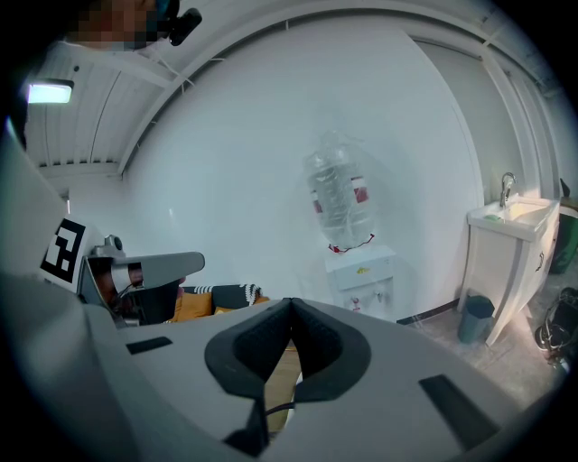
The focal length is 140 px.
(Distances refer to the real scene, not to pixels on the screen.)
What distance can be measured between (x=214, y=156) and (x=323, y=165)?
2.878ft

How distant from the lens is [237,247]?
998 millimetres

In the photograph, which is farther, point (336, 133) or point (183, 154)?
point (183, 154)

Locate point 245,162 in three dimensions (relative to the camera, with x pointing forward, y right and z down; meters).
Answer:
(0.837, -0.314, -0.472)

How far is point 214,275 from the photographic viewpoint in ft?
3.734

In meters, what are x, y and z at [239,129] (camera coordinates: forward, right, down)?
(0.794, -0.366, -0.728)

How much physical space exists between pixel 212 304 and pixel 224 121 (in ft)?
5.152

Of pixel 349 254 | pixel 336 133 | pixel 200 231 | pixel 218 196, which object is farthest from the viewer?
pixel 200 231

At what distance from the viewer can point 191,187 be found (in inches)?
39.60

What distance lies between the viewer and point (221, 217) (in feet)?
3.203

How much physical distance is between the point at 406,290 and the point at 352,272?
0.630 meters

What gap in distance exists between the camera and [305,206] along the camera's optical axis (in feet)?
2.621

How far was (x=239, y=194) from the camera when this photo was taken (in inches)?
35.28

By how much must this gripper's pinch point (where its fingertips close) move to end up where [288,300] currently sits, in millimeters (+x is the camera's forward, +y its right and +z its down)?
(-2, 4, 3)

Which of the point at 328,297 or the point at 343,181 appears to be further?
the point at 328,297

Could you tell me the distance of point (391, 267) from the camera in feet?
1.556

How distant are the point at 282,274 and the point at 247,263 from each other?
28.9cm

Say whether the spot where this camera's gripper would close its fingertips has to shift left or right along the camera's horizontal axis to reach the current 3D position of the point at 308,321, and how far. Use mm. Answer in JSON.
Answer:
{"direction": "right", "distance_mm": 18}

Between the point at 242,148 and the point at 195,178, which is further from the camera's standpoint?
the point at 195,178

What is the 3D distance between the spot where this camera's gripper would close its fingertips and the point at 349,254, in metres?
0.546

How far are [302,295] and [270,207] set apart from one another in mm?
663

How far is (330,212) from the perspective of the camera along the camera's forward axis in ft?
1.762

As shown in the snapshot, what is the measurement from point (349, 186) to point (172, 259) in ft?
1.790

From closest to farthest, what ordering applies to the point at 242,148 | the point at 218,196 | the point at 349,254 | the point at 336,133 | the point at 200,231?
the point at 336,133
the point at 349,254
the point at 242,148
the point at 218,196
the point at 200,231

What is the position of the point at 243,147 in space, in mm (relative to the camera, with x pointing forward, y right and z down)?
(816, -330, -582)

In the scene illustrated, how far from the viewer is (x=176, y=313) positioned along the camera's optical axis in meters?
1.097

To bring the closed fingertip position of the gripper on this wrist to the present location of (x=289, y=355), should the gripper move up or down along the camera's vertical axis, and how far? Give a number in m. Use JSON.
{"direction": "down", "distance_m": 0.356}
